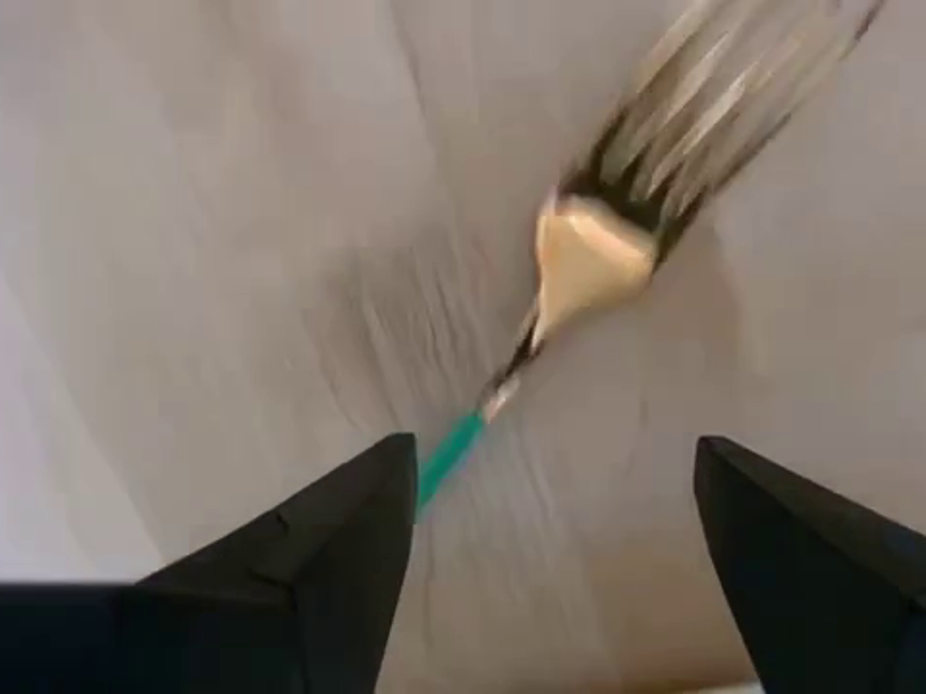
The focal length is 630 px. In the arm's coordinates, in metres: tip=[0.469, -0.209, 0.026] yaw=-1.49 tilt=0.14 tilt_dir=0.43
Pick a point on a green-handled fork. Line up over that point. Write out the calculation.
Green-handled fork: pixel (624, 201)
Spot straight below the gripper: (555, 407)
Offset right in the picture ≈ 0.013 m
Offset up in the picture ≈ 0.044 m
Picture right, in the arm's axes = (cos(yaw), sin(yaw)) = (cos(-1.49), sin(-1.49)) = (0.081, -0.997)
Picture up, in the arm's axes = (-sin(yaw), cos(yaw)) = (0.997, 0.081)
Move = offset right × picture right + offset up × picture up = 0.013 × (0.081, -0.997) + 0.044 × (0.997, 0.081) = (0.045, -0.009) m
Target = tip + move = (0.469, -0.209) + (0.045, -0.009) = (0.514, -0.218) m
Distance to move = √(0.045² + (-0.009)²) = 0.046 m
Lined up already (within 0.02 m)? 0.046 ≥ 0.02, so no
